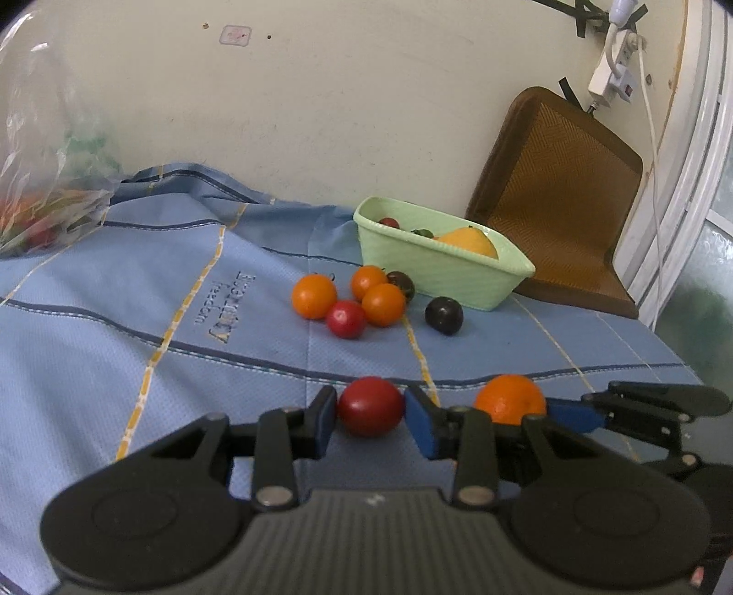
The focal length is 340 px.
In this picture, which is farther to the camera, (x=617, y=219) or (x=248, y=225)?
(x=617, y=219)

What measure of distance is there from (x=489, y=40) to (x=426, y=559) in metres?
0.492

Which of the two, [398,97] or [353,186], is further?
[353,186]

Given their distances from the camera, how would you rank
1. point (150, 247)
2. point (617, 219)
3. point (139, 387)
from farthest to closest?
1. point (617, 219)
2. point (150, 247)
3. point (139, 387)

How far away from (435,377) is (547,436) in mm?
120

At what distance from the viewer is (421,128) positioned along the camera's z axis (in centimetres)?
37.6

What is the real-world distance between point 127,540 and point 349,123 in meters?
0.414

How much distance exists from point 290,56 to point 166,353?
0.332 meters

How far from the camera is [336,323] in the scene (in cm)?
20.9

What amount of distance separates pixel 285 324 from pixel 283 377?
48 mm

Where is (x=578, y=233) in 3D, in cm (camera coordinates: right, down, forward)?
(35.1, -14.2, 50.4)

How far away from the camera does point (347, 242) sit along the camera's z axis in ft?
1.197

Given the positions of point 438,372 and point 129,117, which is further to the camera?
point 129,117

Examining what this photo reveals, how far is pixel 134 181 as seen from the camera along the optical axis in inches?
12.30

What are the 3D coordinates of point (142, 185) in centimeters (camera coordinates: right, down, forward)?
(-26.7, -15.0, 30.5)

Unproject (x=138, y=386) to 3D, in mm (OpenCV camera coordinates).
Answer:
(-117, 35, 137)

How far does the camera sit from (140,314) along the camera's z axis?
0.179m

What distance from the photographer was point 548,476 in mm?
60

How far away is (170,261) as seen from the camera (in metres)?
0.239

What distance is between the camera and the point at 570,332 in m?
0.326

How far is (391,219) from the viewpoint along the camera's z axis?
39.6 cm

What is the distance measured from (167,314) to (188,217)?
0.152 meters

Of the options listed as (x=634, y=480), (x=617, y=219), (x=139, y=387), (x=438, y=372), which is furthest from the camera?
(x=617, y=219)
